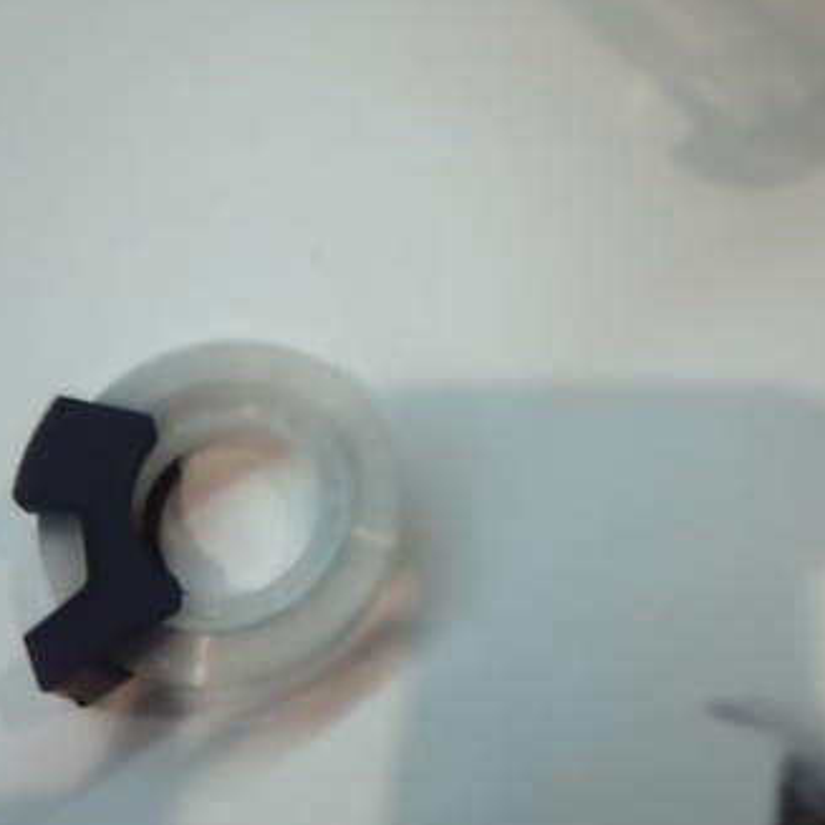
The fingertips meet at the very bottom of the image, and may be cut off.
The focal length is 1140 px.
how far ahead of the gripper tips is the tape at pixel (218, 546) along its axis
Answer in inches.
2.7 inches
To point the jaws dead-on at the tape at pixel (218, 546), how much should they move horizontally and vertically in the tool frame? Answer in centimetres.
left by 2.6 centimetres and down by 2.9 centimetres
